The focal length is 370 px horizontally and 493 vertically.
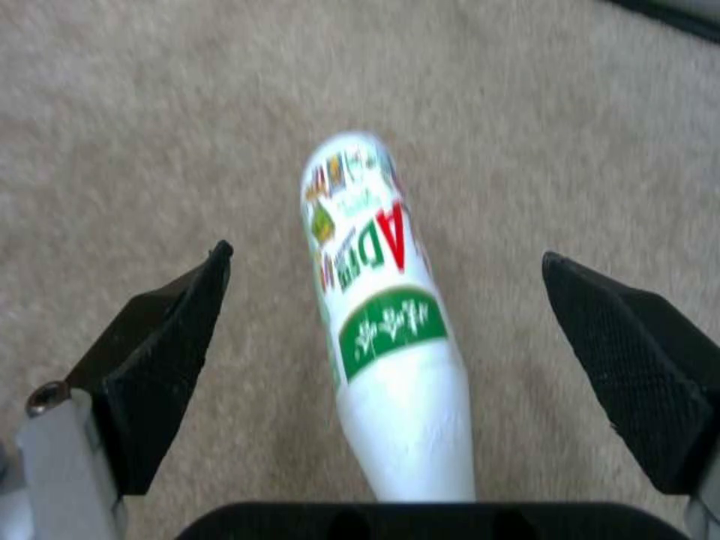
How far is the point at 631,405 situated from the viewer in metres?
0.085

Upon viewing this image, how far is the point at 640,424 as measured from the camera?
0.270 feet

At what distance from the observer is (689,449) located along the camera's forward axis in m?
0.071

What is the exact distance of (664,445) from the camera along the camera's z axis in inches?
3.00

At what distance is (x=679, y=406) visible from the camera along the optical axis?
7.3 cm
